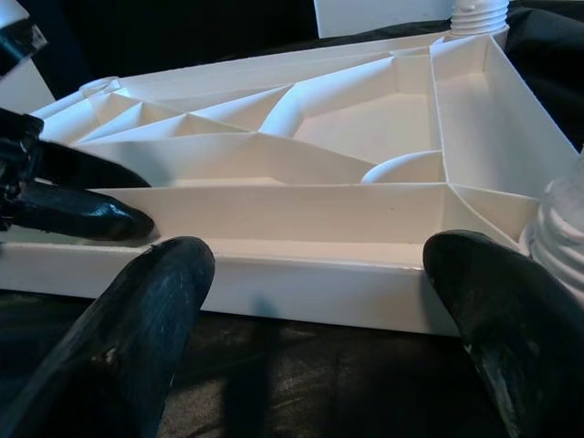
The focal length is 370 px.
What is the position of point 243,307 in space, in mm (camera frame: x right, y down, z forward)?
(-22, 42, 163)

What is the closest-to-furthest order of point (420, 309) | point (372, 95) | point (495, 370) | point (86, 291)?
point (495, 370) → point (420, 309) → point (86, 291) → point (372, 95)

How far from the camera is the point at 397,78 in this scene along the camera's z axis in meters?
0.288

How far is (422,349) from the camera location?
0.436 feet

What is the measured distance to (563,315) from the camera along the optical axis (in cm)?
6.0

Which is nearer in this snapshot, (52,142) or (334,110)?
(52,142)

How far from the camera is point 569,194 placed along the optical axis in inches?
3.82

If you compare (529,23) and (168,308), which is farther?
(529,23)

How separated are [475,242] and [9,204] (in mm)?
178

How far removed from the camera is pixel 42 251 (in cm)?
16.8

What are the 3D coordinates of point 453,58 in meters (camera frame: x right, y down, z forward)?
(0.133, -0.128, 0.305)

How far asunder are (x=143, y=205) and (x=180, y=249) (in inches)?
4.68

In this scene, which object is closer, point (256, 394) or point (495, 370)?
point (495, 370)

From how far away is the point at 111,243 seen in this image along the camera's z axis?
0.198m

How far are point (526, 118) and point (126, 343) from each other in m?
0.204

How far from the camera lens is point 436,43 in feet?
1.000

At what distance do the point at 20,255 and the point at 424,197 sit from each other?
18.5 centimetres

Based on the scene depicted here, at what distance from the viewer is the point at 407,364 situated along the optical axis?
132 mm

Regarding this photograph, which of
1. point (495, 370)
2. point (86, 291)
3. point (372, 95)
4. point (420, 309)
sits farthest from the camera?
point (372, 95)

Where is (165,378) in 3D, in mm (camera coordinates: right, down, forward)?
(-25, 33, 73)

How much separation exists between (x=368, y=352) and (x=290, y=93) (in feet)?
0.625

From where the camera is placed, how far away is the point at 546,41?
30.2 cm

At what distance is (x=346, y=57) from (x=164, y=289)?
27.4cm
